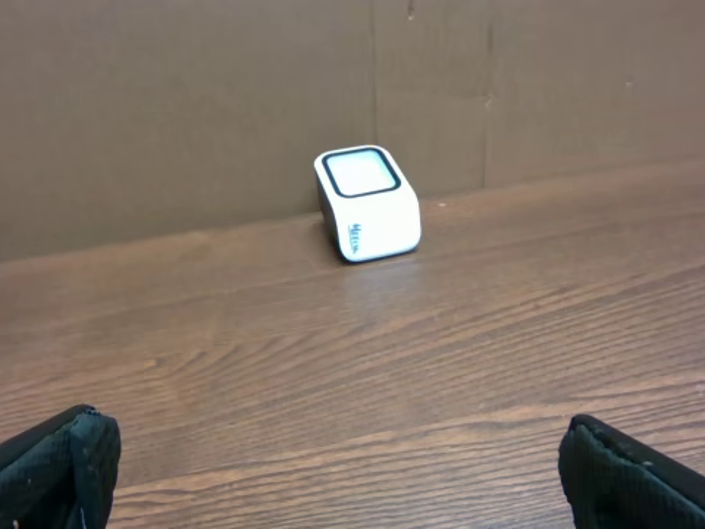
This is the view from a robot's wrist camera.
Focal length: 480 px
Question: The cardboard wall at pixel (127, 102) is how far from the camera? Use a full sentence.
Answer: The distance from the camera to the cardboard wall at pixel (127, 102) comes out to 53.7 centimetres.

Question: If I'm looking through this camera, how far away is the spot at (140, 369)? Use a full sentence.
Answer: In this image, the depth of the spot at (140, 369) is roughly 37.7 centimetres.

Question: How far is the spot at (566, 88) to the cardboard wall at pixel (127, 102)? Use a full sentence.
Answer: The actual distance between the spot at (566, 88) and the cardboard wall at pixel (127, 102) is close to 54.0 centimetres.

